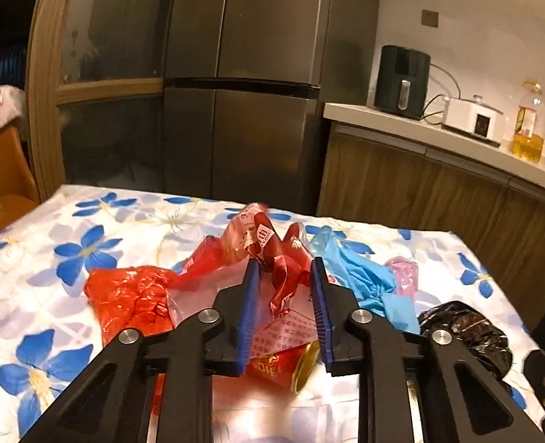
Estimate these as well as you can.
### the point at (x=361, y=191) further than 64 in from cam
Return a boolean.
false

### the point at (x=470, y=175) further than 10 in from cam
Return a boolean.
true

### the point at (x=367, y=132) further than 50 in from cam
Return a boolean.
false

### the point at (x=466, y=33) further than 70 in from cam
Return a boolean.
false

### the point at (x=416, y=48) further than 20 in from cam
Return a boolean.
true

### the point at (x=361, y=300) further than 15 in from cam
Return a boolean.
false

